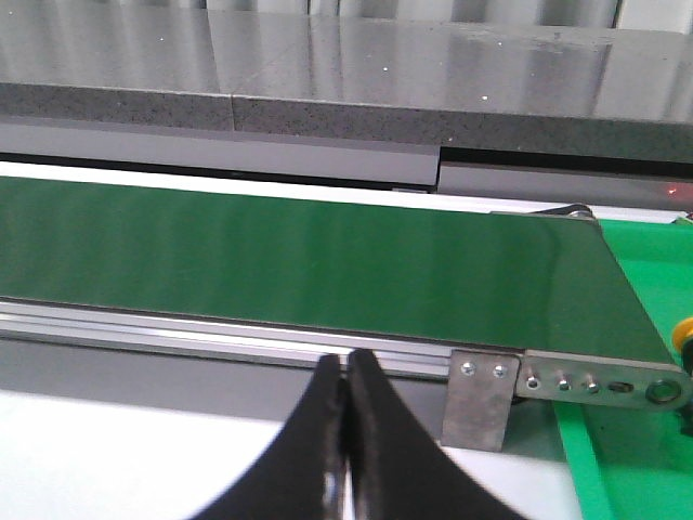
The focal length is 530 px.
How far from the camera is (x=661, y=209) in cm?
57.4

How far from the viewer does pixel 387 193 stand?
0.589m

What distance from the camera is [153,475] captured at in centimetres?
28.8

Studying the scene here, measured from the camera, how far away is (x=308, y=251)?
348mm

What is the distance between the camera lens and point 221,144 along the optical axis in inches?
23.41

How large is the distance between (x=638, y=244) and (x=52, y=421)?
46.8cm

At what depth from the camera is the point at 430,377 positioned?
287 mm

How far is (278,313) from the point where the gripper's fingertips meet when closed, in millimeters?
179

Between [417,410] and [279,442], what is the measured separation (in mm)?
241

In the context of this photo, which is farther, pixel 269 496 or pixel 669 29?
pixel 669 29

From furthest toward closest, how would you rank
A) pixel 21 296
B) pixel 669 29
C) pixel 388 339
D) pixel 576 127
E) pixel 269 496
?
1. pixel 669 29
2. pixel 576 127
3. pixel 21 296
4. pixel 388 339
5. pixel 269 496

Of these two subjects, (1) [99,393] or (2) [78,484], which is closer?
(2) [78,484]

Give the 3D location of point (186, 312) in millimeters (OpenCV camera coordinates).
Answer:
(-85, 35, 290)

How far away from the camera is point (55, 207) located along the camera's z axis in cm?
38.9

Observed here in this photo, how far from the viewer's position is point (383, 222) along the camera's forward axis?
0.384 metres

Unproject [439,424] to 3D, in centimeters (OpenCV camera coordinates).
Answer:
(5.5, 10.1, 30.7)

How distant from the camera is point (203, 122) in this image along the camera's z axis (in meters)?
0.571

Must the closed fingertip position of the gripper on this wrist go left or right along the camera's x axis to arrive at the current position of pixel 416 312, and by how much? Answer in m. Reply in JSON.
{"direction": "right", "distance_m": 0.038}

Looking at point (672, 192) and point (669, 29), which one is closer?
point (672, 192)

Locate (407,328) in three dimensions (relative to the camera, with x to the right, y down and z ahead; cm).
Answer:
(3.4, 4.3, 28.3)

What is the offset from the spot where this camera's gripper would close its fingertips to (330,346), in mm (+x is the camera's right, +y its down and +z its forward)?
(-10, 21, 169)

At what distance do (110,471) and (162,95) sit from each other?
39.5 cm

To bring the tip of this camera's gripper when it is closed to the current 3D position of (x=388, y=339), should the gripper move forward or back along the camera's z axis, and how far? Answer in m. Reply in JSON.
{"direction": "forward", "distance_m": 0.161}

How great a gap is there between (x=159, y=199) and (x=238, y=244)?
9.3cm

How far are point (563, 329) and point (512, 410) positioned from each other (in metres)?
0.073

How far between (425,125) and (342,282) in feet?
0.924

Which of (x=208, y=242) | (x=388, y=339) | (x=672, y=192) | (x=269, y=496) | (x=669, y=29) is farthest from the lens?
(x=669, y=29)
